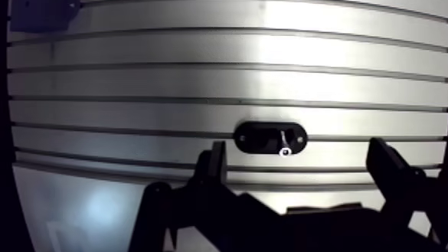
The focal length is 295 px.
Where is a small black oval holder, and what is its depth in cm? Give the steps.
Location: (256, 138)
Edges: (232, 137), (308, 139)
Apparent size = √((308 − 232)² + (139 − 137)²) = 76 px
True size ≈ 10.7 cm
Distance = focal length × true size / apparent size = 295 × 10.7 / 76 = 41.5 cm
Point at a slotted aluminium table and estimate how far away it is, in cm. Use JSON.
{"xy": [229, 50], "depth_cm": 40.2}
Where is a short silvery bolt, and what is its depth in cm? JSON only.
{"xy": [285, 144], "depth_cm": 37.9}
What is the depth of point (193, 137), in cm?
42.8
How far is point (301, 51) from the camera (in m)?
0.40
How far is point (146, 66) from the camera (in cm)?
41.2
